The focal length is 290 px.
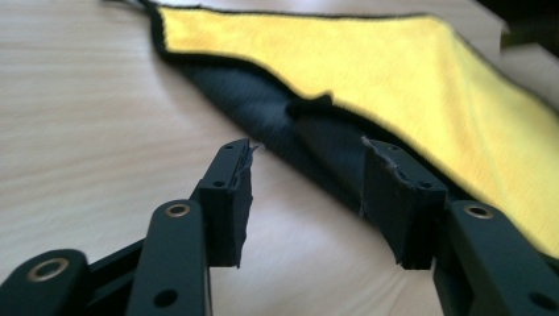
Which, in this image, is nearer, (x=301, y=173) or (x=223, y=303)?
(x=223, y=303)

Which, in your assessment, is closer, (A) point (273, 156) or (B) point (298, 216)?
(B) point (298, 216)

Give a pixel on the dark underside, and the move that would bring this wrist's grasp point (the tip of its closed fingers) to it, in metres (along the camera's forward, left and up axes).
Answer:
(277,124), offset (0.071, 0.011, 0.029)

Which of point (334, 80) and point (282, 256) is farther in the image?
point (334, 80)

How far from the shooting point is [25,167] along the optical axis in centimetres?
13.7

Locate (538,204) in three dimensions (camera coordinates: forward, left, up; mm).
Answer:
(221, -201, -36)

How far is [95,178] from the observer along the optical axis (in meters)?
0.143

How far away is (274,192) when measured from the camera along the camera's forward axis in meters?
0.166

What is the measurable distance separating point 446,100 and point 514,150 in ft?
0.240

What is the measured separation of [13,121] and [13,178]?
36 mm

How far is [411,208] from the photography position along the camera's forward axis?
7.2cm

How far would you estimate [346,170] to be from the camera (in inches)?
6.67

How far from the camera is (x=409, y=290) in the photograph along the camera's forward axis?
0.152 meters

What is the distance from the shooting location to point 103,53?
7.71 inches

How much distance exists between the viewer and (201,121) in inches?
7.20

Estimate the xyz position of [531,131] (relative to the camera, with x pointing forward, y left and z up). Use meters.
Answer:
(0.283, -0.252, 0.027)

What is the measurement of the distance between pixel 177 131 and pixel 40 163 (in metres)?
0.068

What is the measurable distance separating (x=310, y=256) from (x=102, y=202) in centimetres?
10.6
